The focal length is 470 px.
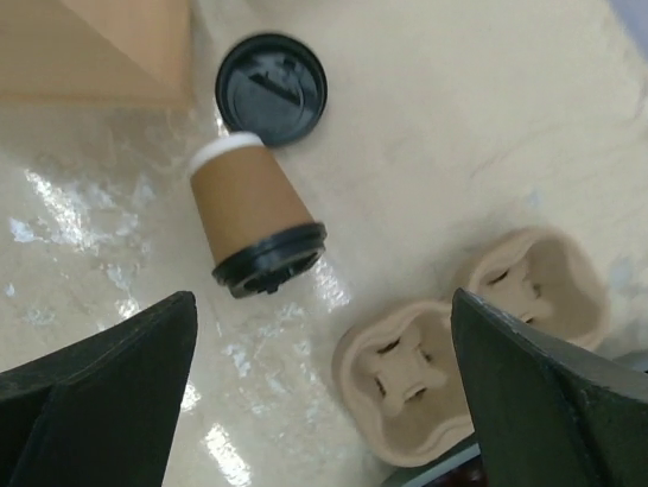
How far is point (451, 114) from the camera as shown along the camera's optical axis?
1.376 ft

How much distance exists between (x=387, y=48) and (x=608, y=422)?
15.84 inches

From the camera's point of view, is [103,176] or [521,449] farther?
[103,176]

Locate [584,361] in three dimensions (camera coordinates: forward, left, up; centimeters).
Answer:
(8.8, -5.0, -2.3)

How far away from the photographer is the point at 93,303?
379mm

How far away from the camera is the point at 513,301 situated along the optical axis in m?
0.387

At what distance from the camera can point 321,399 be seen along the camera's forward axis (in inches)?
15.59

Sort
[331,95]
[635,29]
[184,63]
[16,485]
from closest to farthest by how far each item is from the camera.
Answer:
[16,485] < [184,63] < [331,95] < [635,29]

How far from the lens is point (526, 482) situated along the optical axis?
0.305 feet

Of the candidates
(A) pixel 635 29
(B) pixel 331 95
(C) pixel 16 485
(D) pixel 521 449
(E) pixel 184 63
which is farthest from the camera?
(A) pixel 635 29

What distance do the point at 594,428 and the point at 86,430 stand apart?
0.084 meters

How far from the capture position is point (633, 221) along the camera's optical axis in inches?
17.17

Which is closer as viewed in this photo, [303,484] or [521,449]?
[521,449]

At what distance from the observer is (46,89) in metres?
0.334

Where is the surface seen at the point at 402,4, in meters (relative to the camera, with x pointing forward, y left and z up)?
(0.418, -0.071, 0.216)

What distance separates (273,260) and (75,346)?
0.695ft

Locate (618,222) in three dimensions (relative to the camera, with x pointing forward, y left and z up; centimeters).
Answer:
(43.4, -27.8, 2.0)

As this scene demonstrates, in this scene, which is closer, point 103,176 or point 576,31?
point 103,176

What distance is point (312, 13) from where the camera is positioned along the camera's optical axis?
40.8 centimetres

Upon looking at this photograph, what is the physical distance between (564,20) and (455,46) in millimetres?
114

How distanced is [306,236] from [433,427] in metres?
0.166

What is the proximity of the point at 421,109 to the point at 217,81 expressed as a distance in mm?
178

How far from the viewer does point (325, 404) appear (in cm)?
39.6
